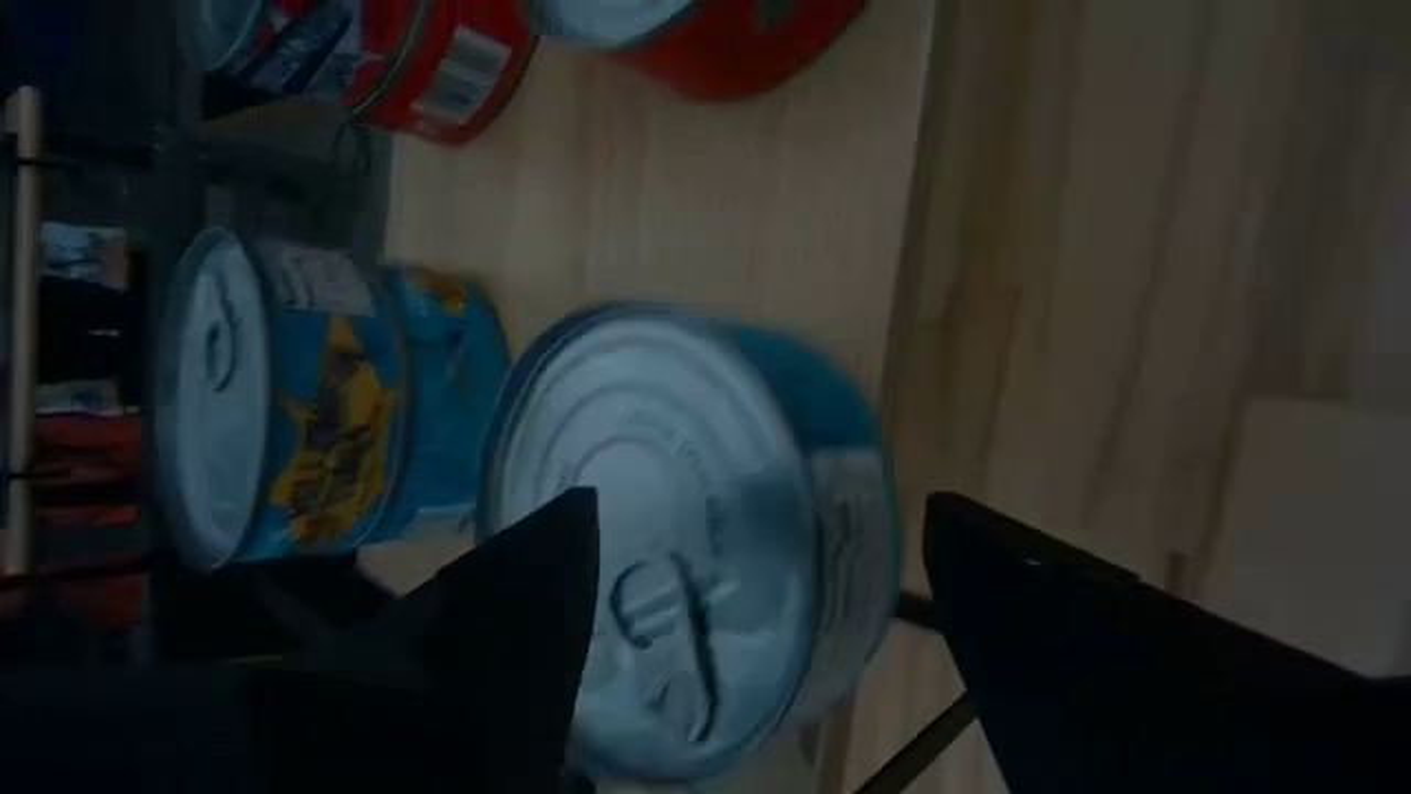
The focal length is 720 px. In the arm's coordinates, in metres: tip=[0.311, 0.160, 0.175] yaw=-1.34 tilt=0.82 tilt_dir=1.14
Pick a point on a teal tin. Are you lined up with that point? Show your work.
Teal tin: at (706, 508)
Going straight down, the gripper lands at: (788, 526)
Offset right in the image ≈ -0.015 m
Offset up in the image ≈ 0.002 m
Image right, in the arm's axes = (cos(yaw), sin(yaw)) = (cos(-1.34), sin(-1.34)) = (0.229, -0.973)
Image up, in the arm's axes = (-sin(yaw), cos(yaw)) = (0.973, 0.229)
Move = offset right × image right + offset up × image up = -0.015 × (0.229, -0.973) + 0.002 × (0.973, 0.229) = (-0.001, 0.015) m
New position = tip + move = (0.311, 0.160) + (-0.001, 0.015) = (0.310, 0.175) m
Length of the move = √((-0.001)² + 0.015²) = 0.015 m
Lined up (within 0.02 m)? 0.015 < 0.02, so yes
